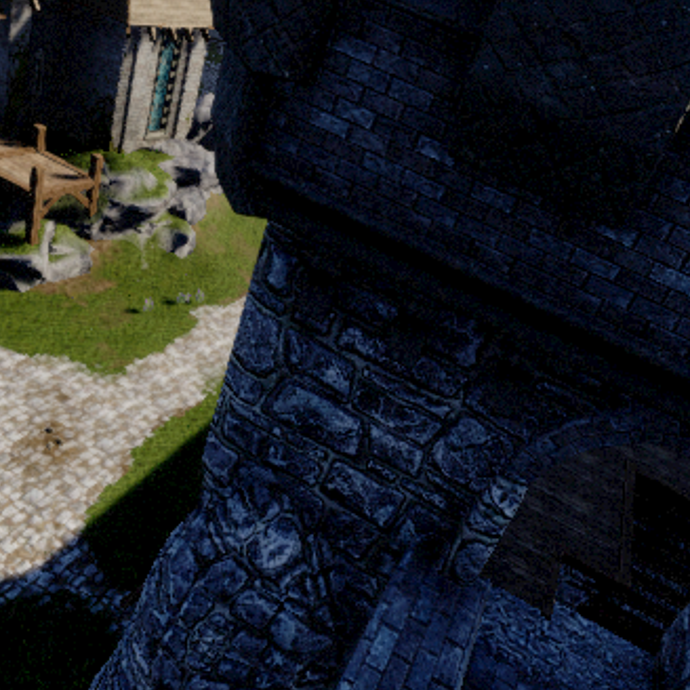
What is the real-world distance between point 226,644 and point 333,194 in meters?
5.64

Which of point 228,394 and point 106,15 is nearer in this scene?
point 228,394

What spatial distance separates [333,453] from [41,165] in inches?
878

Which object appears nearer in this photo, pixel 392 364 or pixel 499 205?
pixel 499 205

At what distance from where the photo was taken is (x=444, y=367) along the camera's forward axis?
6.48 metres

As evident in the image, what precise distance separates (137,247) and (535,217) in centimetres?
2771

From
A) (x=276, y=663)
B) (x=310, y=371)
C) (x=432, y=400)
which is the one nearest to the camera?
(x=432, y=400)

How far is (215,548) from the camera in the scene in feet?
26.8

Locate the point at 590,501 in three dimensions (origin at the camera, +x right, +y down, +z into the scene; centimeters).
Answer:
(424, 266, 1154)

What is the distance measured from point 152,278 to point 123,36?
10.2 m

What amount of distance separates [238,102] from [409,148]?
1487 mm

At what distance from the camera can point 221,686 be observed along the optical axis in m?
8.58

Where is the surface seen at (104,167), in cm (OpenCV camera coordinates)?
(-1030, -775, 2923)

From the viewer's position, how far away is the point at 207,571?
26.8 feet

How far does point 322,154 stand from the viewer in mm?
5599

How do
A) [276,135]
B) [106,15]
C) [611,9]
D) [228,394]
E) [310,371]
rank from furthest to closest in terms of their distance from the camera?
[106,15] > [228,394] > [310,371] > [276,135] > [611,9]

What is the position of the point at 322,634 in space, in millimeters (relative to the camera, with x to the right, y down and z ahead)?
(-244, 3480, 8444)

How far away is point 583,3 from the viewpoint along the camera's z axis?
155 inches

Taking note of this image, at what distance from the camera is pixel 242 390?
7.62 metres

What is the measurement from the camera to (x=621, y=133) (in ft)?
13.6

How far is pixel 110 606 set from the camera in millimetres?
17967

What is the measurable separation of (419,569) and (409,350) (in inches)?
97.1

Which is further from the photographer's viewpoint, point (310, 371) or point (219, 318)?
point (219, 318)
